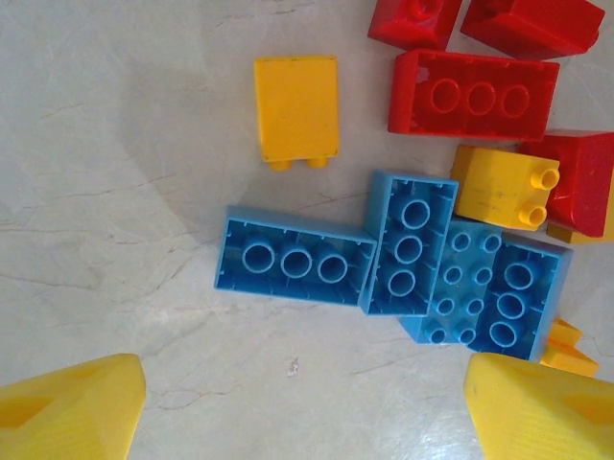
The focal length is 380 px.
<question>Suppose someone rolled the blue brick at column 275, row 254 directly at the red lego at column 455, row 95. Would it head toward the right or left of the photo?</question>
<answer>right</answer>
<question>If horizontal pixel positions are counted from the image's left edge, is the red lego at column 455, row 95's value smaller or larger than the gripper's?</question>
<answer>larger</answer>
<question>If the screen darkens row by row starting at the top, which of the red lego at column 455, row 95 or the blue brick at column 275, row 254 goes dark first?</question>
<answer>the red lego</answer>
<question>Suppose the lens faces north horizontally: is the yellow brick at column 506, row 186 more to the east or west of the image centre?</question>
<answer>east</answer>
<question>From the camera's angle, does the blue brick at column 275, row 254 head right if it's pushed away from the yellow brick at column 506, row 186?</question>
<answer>no</answer>
